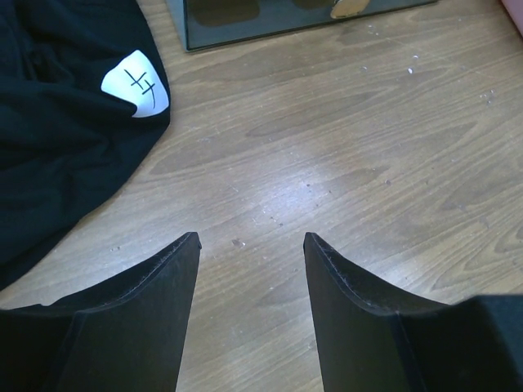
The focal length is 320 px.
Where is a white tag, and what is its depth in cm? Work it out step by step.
Pixel: (136, 84)
Edge pixels: (117, 65), (158, 113)
Apparent span = sqrt((158 - 117)^2 + (113 - 65)^2) = 63 px
Physical span ≈ 4.5 cm
Distance from the camera = focal length * physical span / apparent span = 320 * 4.5 / 63 = 22.9 cm
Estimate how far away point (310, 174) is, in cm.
31.5
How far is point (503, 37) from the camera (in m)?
0.41
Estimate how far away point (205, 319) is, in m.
0.27
